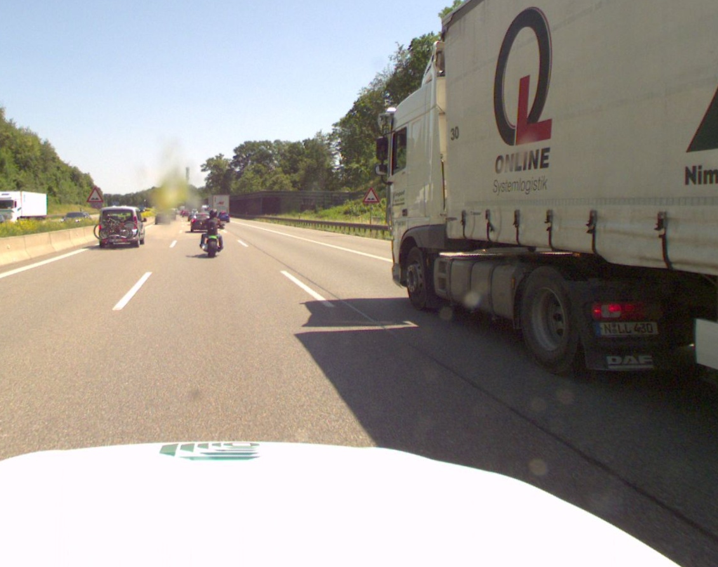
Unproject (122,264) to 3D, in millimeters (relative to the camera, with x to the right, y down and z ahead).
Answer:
(-6998, -458, 17248)

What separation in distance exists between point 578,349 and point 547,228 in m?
1.09

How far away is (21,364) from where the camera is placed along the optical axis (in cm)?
576

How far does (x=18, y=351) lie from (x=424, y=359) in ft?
14.3

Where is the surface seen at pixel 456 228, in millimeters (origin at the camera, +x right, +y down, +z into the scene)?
(1151, -726, 8479)

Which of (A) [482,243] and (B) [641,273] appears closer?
(B) [641,273]

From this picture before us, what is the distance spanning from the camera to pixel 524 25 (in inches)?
253

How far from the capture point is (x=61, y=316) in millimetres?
8539

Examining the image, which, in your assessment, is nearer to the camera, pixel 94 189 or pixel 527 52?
pixel 527 52

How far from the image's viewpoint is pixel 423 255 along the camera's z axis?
974 centimetres

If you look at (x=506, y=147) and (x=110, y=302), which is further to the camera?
(x=110, y=302)

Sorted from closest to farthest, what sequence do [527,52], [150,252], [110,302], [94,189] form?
[527,52] < [110,302] < [150,252] < [94,189]

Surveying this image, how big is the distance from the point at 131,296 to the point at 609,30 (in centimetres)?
846

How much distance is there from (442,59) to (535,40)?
279 cm

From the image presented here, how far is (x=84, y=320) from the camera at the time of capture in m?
8.28

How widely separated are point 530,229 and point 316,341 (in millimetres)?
2600

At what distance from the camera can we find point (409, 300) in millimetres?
11099

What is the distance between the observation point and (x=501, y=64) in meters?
6.88

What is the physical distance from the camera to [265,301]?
34.7 ft

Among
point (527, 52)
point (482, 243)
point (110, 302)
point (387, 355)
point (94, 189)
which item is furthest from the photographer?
point (94, 189)

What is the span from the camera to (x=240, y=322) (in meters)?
8.57

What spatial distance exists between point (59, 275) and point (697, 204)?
13263 mm

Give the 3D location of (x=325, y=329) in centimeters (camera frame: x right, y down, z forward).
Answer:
(-50, 58, 825)
